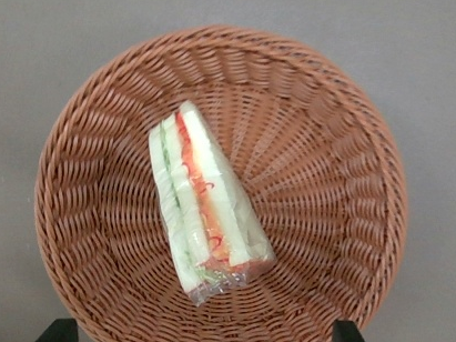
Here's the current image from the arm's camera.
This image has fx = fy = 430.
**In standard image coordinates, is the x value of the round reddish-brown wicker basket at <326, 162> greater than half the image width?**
yes

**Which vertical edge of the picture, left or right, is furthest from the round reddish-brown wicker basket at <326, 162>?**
left

